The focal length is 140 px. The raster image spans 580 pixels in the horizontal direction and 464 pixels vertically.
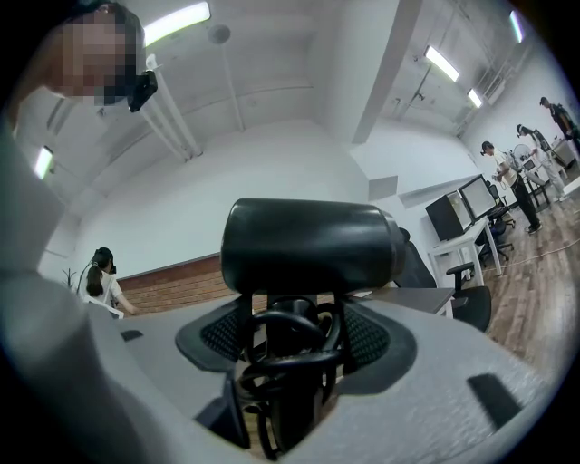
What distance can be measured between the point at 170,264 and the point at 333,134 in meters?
2.348

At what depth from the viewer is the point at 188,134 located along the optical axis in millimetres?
1207

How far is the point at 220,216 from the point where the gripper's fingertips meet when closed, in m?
1.278

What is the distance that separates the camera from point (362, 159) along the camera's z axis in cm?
120.1

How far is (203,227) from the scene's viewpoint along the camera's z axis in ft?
3.780

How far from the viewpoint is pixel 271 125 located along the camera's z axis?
5.593 ft

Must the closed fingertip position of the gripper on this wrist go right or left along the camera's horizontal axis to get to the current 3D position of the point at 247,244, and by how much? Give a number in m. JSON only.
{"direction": "left", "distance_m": 0.020}

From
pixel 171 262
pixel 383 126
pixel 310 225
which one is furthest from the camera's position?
pixel 383 126

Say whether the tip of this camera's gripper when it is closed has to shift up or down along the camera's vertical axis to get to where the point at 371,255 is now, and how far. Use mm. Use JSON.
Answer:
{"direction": "up", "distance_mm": 34}

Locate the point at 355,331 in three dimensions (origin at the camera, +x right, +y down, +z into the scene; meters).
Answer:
(0.043, 0.070, 0.072)

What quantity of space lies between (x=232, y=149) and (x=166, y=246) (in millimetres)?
1362

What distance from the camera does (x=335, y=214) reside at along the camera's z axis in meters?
0.092

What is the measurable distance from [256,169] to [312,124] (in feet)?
3.851

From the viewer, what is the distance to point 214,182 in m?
1.330

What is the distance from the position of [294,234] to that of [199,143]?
2.353m

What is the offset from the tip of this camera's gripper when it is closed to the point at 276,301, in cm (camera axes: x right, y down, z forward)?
(-0.4, 0.4, -1.0)

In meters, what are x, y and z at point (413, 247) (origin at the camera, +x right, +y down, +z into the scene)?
(1.095, 0.188, 0.962)

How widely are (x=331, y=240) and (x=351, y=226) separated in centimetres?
1.8

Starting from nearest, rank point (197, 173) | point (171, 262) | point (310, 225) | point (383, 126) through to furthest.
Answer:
1. point (310, 225)
2. point (171, 262)
3. point (197, 173)
4. point (383, 126)

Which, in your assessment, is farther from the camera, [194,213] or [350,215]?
[194,213]

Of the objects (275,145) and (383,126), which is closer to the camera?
(275,145)

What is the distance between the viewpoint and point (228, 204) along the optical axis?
1239 millimetres

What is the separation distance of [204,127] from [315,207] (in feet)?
7.417

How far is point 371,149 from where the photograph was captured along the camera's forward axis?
1268 millimetres

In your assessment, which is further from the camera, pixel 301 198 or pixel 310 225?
pixel 301 198

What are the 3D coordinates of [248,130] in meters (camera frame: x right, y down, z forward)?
(-0.596, -1.366, 1.659)

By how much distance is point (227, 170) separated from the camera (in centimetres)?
138.7
